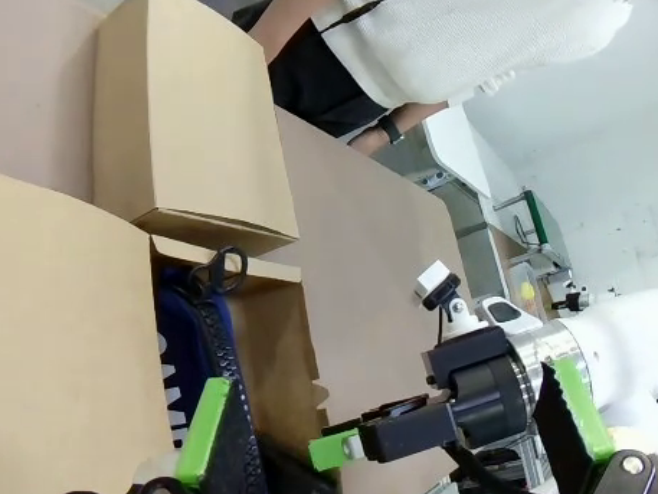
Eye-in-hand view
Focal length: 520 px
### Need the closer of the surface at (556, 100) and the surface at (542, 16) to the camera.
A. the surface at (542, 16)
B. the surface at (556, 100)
A.

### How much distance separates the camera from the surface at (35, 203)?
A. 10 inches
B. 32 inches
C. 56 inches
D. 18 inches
A.

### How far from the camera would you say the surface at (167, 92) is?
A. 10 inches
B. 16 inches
B.

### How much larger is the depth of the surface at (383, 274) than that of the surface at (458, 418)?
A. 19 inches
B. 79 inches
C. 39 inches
A.

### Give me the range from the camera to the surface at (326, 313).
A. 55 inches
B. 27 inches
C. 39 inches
B.

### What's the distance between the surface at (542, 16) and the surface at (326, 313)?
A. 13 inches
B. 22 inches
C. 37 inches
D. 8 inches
B.

